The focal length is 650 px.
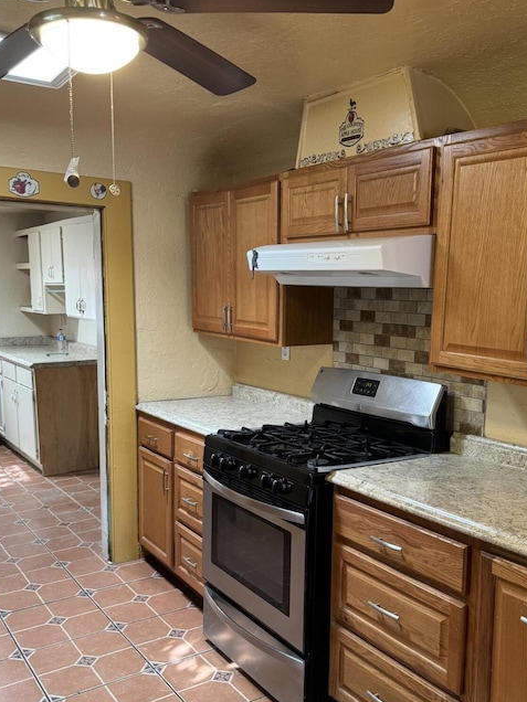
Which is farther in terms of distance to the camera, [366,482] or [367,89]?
[367,89]

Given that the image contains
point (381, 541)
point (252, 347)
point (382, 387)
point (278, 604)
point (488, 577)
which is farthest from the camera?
point (252, 347)

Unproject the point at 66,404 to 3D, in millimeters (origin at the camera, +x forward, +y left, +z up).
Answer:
(5375, 1597, -439)

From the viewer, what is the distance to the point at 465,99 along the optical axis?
2495mm

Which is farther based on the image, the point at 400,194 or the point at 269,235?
the point at 269,235

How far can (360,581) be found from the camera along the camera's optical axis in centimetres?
211

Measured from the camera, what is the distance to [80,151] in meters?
3.44

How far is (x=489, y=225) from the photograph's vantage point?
6.74 feet

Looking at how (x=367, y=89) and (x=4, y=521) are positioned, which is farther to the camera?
(x=4, y=521)

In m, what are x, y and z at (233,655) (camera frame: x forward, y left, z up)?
(2.63, 0.12, -1.25)

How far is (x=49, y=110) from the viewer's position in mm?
3050

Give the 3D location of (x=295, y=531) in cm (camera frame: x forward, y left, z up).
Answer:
(226, -11, -63)

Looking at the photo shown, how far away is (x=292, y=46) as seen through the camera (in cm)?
226

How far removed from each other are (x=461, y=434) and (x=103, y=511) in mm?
2173

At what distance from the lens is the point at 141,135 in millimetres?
3488

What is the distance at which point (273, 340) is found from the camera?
10.2 feet

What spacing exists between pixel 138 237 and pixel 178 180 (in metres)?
0.41

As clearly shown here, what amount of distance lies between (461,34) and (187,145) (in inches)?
74.2

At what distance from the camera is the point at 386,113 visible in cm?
247

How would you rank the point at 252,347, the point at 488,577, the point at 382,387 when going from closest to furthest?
the point at 488,577, the point at 382,387, the point at 252,347

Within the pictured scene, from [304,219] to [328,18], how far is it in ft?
2.98

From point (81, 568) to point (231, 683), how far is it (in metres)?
1.38

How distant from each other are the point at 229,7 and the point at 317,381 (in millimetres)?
1966
